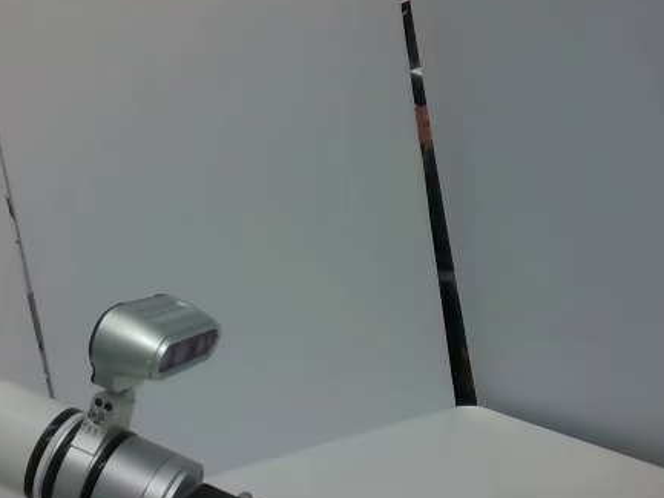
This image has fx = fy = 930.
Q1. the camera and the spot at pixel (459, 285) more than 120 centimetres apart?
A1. nope

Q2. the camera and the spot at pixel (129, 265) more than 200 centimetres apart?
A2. nope

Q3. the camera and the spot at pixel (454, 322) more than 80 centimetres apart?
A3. yep

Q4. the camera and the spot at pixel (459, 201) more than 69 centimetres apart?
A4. yep

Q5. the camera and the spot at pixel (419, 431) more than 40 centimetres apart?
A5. yep

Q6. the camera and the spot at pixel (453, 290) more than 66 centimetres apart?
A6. yep

